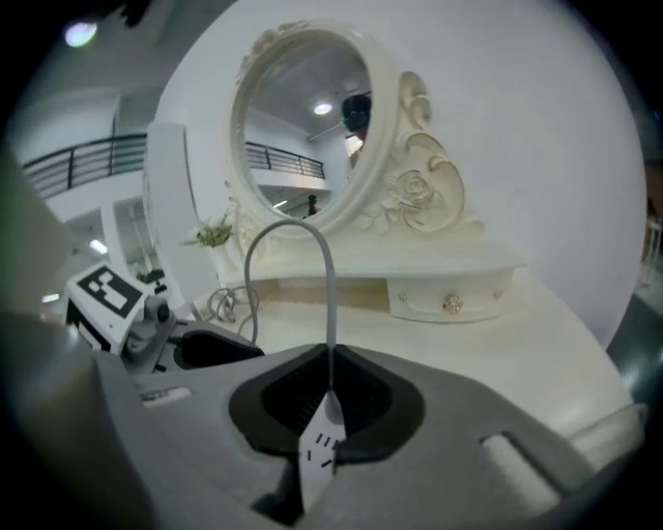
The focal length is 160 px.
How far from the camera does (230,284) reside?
0.429 m

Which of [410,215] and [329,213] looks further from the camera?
[329,213]

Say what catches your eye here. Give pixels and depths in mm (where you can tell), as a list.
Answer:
- cord (330,301)
- small drawer shelf (456,294): 161 mm
- plug (322,447)

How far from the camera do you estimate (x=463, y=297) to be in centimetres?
15.6

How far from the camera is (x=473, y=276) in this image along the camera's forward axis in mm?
141

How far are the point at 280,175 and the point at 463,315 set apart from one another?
4.614 meters

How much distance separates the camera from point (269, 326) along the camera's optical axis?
11.73 inches

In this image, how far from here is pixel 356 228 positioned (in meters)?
0.325

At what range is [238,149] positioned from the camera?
0.415 m

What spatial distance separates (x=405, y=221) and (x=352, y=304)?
19.0cm

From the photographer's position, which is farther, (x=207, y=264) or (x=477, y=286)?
(x=207, y=264)

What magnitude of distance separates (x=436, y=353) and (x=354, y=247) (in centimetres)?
25.0

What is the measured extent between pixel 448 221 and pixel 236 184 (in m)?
0.589

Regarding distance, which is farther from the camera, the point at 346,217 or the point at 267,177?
the point at 267,177

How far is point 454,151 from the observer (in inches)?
7.41

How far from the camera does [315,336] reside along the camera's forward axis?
9.33 inches

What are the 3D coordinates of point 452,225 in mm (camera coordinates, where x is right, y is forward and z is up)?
(208, 231, 70)

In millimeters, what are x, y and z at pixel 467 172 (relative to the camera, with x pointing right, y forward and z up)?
(227, 191, 157)
